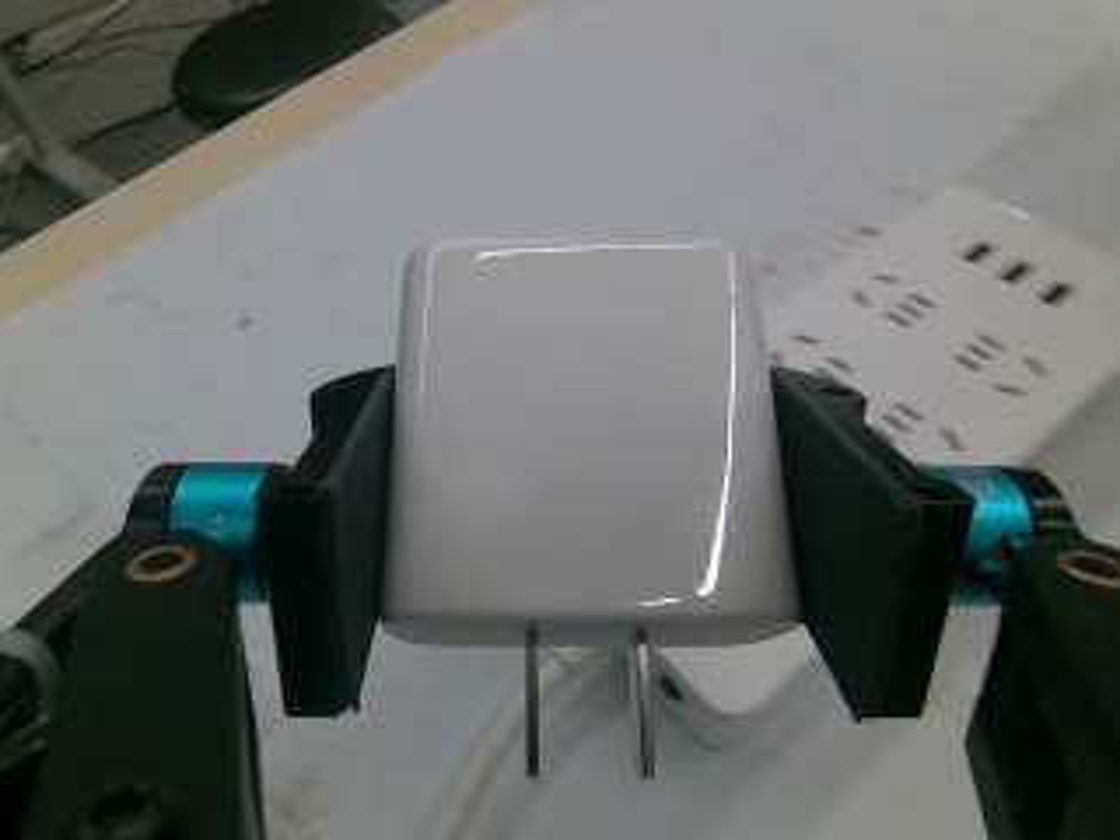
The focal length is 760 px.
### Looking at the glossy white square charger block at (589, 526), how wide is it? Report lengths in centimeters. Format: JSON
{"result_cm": 4.7}

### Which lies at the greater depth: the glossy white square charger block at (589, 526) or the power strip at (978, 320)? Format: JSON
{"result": "power strip"}

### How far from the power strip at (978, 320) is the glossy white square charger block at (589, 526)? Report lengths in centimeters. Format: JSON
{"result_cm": 21.6}

